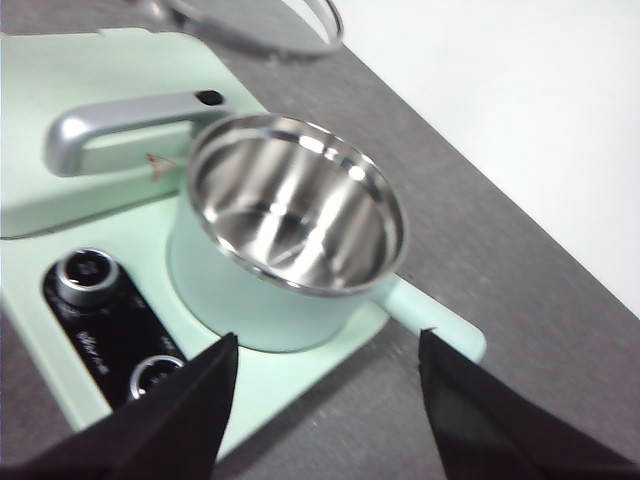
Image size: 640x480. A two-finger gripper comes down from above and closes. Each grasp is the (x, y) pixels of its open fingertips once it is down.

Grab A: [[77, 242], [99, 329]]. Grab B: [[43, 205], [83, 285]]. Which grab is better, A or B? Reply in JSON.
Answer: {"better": "A", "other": "finger_hits_object"}

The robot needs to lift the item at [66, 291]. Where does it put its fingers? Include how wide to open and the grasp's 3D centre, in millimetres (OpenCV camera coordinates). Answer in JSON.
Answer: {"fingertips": [[69, 326], [100, 246]], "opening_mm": 62, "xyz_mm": [-154, 29, 290]}

